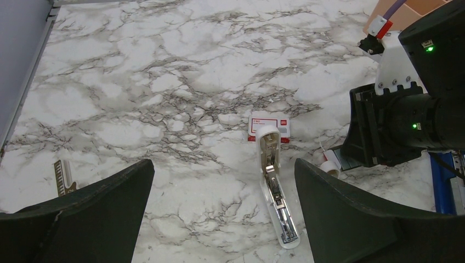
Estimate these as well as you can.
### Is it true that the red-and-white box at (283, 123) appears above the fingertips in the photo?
Yes.

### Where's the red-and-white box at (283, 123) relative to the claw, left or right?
To reach the red-and-white box at (283, 123), the hand has to go right.

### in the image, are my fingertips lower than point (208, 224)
No.

